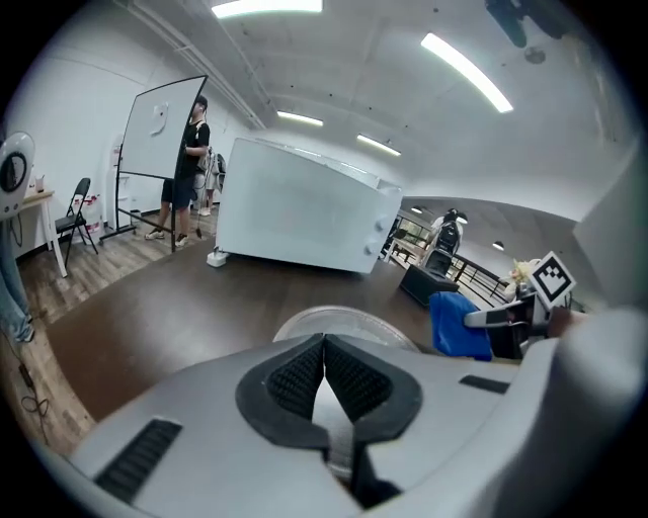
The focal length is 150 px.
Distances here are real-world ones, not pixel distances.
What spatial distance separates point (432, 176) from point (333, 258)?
200.18 inches

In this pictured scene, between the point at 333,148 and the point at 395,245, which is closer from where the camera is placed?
the point at 395,245

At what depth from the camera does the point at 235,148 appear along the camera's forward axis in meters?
0.233

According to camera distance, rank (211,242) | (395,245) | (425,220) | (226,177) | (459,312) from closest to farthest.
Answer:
(459,312)
(226,177)
(211,242)
(395,245)
(425,220)

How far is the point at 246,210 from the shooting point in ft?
0.964

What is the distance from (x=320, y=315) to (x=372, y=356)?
193 mm

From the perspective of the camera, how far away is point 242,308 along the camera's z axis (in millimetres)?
220

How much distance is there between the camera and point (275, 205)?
1.018 feet

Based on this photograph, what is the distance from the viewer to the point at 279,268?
1.220ft

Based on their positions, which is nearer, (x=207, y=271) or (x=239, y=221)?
(x=207, y=271)

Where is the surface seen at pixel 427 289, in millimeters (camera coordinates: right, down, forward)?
(333, 100, 419)

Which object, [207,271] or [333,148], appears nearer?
[207,271]

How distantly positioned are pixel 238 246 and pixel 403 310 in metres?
0.444

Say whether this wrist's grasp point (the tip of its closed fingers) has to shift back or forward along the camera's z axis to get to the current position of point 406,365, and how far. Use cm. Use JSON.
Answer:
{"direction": "back", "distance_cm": 5.7}

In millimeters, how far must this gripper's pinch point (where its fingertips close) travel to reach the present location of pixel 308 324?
129

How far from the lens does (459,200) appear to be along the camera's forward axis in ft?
9.488

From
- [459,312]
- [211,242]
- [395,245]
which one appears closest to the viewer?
[459,312]

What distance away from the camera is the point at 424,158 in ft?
12.661

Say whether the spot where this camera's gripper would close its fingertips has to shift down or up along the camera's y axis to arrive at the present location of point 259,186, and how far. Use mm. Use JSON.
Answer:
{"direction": "up", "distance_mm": 199}

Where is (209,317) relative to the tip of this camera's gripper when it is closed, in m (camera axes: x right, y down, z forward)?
(-0.167, 0.030, 0.070)

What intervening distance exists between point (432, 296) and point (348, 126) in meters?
5.582

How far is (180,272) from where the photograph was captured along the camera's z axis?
22.8 cm

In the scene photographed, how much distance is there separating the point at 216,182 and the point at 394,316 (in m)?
3.897

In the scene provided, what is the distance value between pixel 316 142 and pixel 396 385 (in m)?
5.506

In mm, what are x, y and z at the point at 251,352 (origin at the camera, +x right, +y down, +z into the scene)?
(-38, 51, 71)

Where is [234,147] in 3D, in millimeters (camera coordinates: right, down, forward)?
(-167, -213, 231)

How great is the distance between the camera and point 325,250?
0.401 metres
